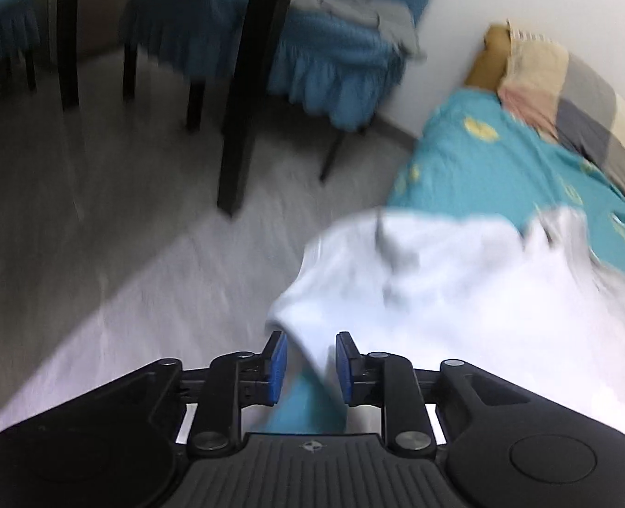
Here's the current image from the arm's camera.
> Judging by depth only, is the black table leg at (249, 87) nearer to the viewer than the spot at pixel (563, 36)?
yes
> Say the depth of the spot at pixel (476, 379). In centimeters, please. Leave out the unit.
8.3
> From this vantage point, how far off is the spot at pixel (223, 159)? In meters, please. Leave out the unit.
0.720
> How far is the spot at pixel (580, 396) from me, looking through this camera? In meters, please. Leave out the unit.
0.203
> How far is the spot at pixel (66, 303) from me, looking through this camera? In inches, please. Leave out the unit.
21.6
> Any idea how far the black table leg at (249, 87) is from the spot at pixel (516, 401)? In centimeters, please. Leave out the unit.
65.2
